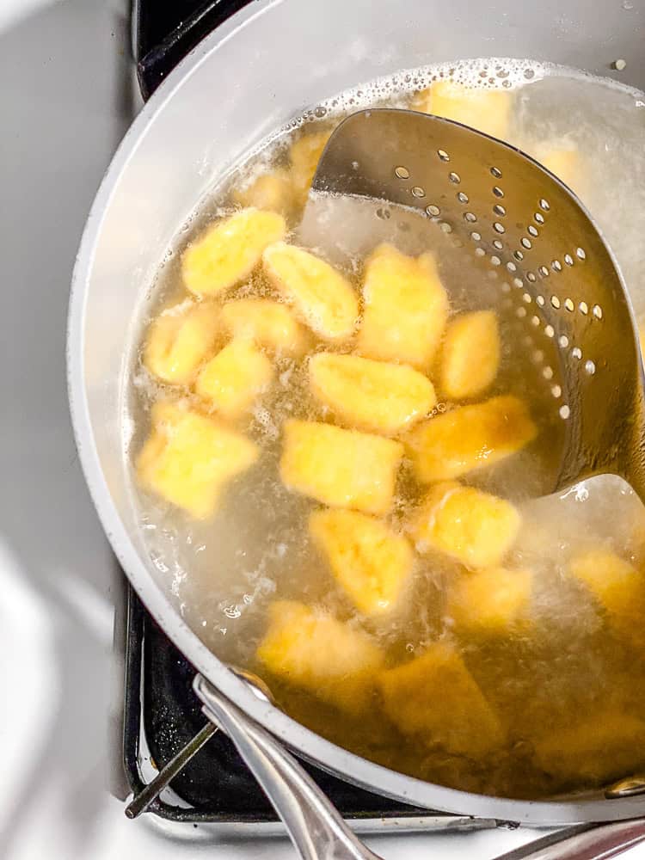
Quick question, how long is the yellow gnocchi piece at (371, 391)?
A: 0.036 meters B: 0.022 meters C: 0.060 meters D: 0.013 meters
A
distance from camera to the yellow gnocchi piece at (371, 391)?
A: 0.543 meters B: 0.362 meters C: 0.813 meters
B
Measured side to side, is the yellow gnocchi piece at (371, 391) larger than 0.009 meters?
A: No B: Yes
B
